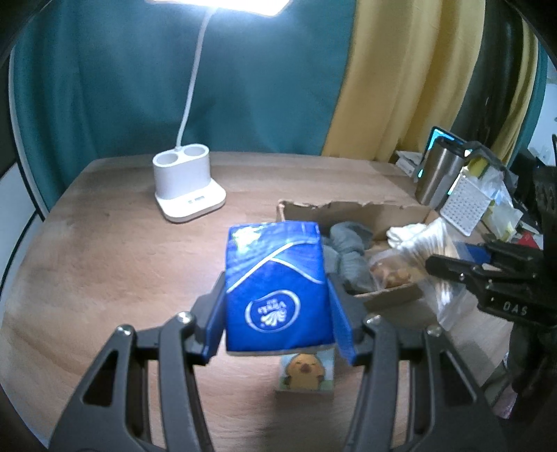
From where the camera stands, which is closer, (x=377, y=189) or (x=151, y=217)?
(x=151, y=217)

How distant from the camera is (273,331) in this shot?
0.294ft

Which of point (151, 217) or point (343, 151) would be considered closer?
point (151, 217)

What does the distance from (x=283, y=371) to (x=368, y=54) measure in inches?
21.28

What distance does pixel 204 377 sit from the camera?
14.6 cm

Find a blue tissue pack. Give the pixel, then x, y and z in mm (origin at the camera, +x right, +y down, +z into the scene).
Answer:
[277, 281], at (0, 27, 103)

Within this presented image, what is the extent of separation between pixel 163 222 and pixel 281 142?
32.2cm

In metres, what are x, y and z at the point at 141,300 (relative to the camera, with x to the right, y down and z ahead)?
(-0.147, 0.081, 0.186)

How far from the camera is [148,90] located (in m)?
0.305

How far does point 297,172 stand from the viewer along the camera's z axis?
0.434 m

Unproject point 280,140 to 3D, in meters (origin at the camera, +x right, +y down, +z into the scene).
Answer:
(0.006, -0.197, 0.463)

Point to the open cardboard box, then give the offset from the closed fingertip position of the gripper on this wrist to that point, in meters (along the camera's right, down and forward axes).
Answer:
[352,208], offset (0.094, -0.057, 0.123)

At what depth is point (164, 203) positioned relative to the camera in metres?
0.283

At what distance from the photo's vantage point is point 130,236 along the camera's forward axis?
244mm

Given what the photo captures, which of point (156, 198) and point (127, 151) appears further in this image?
point (127, 151)

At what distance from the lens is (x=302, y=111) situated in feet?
1.360

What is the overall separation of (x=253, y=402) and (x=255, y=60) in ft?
1.632

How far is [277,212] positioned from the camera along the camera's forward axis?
0.742 feet

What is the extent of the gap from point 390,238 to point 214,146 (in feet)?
1.319
